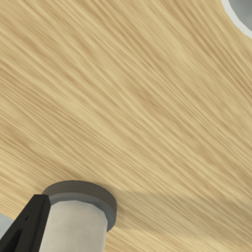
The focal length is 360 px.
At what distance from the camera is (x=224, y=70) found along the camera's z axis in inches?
11.66

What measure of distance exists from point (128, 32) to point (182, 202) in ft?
0.73

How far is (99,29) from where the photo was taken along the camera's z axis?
280 millimetres

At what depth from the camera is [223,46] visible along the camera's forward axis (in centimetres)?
28.2

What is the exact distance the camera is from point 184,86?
1.019 feet

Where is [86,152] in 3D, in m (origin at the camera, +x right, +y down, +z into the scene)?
(-0.040, 0.028, 0.374)

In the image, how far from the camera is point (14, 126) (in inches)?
14.01

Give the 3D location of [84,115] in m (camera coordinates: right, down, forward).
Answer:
(-0.038, -0.010, 0.340)

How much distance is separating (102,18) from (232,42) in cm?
10.3

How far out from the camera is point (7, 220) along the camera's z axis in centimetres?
205.8

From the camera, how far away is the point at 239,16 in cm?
17.3

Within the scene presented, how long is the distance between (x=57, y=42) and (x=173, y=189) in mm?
209

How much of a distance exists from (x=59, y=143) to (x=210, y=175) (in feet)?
0.53

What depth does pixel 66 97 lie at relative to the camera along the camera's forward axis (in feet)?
1.08

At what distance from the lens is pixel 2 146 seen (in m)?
0.38

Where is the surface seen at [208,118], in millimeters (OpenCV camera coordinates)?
(76, -7, 333)
